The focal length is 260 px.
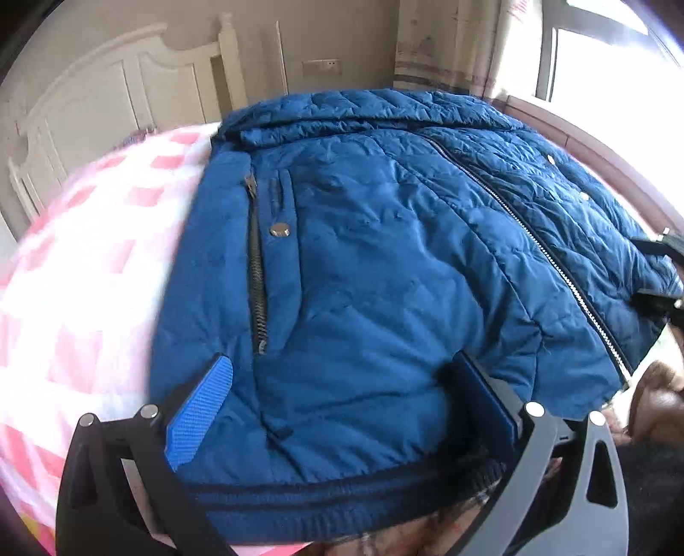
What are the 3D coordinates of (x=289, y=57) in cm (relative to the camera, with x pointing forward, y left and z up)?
(83.3, 22.8, 98.4)

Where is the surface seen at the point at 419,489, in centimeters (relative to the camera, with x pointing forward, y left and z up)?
(7.2, -2.9, -7.5)

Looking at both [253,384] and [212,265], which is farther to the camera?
[212,265]

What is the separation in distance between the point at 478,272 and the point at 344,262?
7.2 centimetres

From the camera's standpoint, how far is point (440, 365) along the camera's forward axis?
0.341 feet

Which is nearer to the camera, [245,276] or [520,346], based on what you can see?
[520,346]

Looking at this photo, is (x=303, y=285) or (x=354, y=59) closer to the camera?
(x=303, y=285)

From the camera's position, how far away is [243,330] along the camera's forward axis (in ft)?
0.402

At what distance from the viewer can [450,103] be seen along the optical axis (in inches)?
12.11

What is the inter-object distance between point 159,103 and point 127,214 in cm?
102.7

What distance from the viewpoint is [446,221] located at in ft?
0.503

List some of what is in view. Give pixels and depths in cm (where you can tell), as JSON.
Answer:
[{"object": "large blue quilted jacket", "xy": [385, 274], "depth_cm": 13.3}, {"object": "bed cover", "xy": [86, 264]}, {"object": "pocket zip", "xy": [256, 274], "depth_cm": 14.6}, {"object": "window", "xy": [597, 63]}]

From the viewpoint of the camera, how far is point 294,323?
12.3cm

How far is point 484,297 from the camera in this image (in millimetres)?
117

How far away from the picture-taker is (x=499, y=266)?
0.126 metres

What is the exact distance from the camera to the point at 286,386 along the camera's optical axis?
0.102m

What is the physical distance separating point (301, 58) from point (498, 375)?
1.299m

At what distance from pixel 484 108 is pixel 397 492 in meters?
0.470
